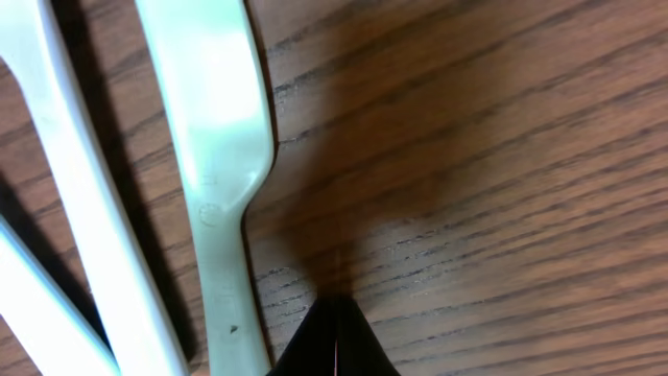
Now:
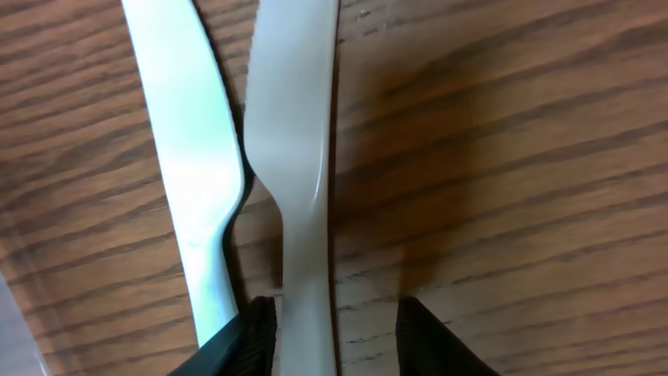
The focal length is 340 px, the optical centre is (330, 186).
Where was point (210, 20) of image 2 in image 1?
out of view
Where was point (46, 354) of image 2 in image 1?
out of view
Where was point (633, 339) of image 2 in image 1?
[490, 197]
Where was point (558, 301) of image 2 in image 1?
[394, 160]
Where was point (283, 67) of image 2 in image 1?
out of view
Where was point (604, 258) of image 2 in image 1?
[435, 93]
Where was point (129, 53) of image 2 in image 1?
out of view
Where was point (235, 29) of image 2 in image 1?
out of view
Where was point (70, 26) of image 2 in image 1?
out of view
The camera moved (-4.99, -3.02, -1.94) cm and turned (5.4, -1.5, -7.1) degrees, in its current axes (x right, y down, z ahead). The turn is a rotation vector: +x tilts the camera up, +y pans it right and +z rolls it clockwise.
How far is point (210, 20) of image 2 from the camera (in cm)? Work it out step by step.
Match in image 1: out of view, so can't triangulate
Estimated depth ~ 8.5 cm
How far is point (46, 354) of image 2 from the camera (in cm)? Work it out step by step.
Match in image 1: out of view, so can't triangulate
Estimated depth ~ 12.0 cm
